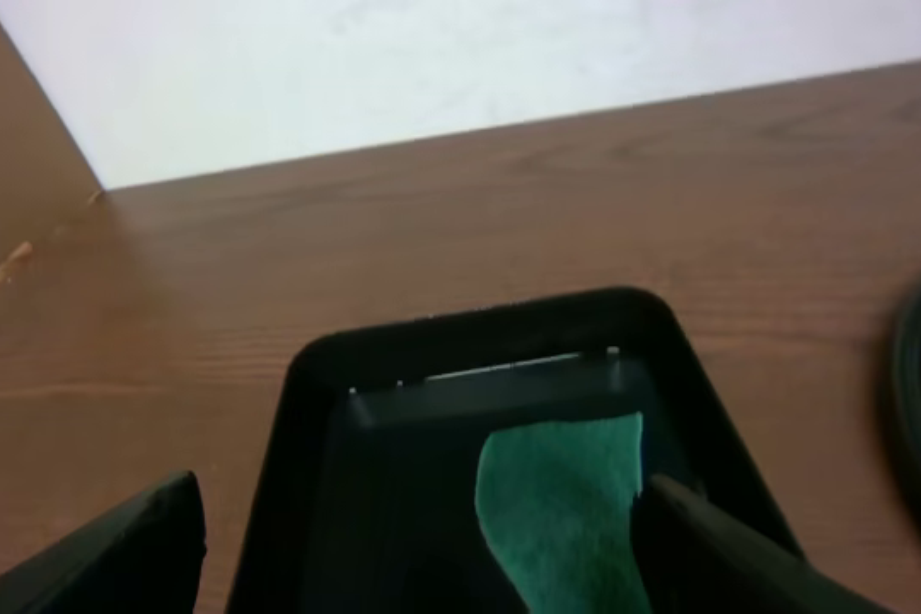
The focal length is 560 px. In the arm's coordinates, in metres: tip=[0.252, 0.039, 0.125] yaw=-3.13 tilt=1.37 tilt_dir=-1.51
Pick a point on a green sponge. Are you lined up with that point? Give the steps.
Green sponge: pixel (560, 468)
Where the gripper would land if it went straight down: below the picture
Error right in the picture ≈ 0.034 m
Error up in the picture ≈ 0.076 m
Picture right, in the arm's axes = (cos(yaw), sin(yaw)) = (cos(-3.13), sin(-3.13)) = (-1.000, -0.012)
Picture up, in the arm's axes = (-sin(yaw), cos(yaw)) = (0.012, -1.000)
Move = error right × picture right + error up × picture up = 0.034 × (-1.000, -0.012) + 0.076 × (0.012, -1.000) = (-0.033, -0.076) m
Goal = tip + move = (0.252, 0.039) + (-0.033, -0.076) = (0.219, -0.037) m
Distance to move = √((-0.033)² + (-0.076)²) = 0.083 m
Lined up (within 0.02 m)? 0.083 ≥ 0.02, so no
